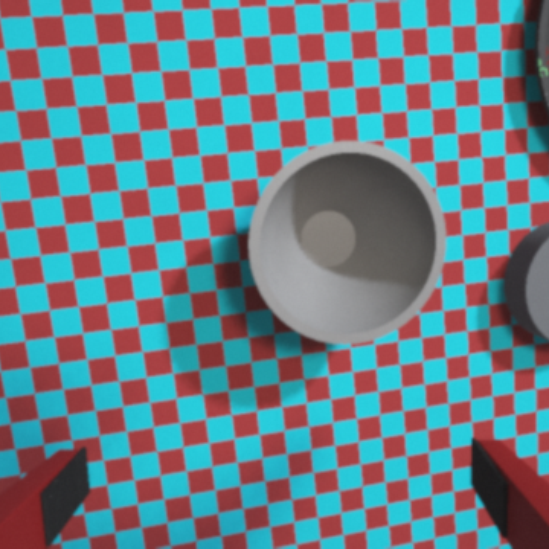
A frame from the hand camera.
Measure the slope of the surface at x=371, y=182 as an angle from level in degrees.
60
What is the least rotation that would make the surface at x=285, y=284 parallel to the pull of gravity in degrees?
29
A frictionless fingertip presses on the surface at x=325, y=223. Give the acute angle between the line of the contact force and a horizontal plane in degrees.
90
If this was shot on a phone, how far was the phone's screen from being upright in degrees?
80
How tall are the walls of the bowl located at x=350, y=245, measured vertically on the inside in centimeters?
3.9
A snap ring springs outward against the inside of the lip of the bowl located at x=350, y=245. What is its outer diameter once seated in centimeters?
7.3
